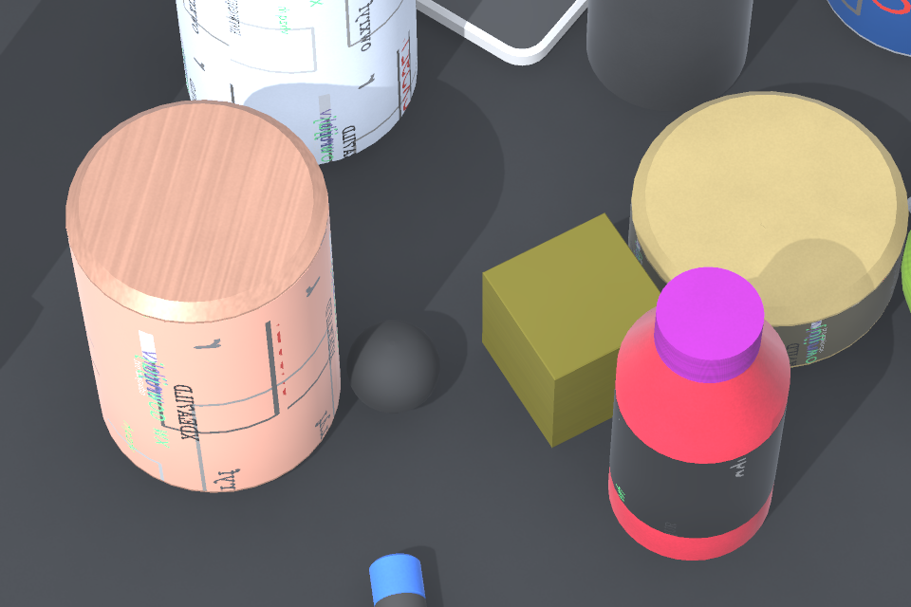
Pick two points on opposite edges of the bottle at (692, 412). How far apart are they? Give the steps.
Real span ≈ 4.9 cm
Endpoints: (613, 405), (783, 421)
Apparent span = √((783 − 613)² + (421 − 405)²) = 171 px
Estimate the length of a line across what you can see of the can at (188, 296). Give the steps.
Real span ≈ 7.2 cm
Endpoints: (81, 304), (333, 287)
Apparent span = √((333 − 81)² + (304 − 287)²) = 253 px
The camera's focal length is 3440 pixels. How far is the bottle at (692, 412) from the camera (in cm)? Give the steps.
Distance from the camera = focal length × real span ÷ apparent span = 3440 × 4.9 ÷ 171 = 98.6 cm
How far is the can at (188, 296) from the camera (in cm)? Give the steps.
Distance from the camera = focal length × real span ÷ apparent span = 3440 × 7.2 ÷ 253 = 97.9 cm
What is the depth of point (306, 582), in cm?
102.7
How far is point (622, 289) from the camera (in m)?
1.03
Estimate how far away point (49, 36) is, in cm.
112.8
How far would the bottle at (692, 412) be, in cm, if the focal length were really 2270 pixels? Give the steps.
Distance from the camera = focal length × real span ÷ apparent span = 2270 × 4.9 ÷ 171 = 65.0 cm
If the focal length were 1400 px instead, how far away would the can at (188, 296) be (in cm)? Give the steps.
Distance from the camera = focal length × real span ÷ apparent span = 1400 × 7.2 ÷ 253 = 39.8 cm
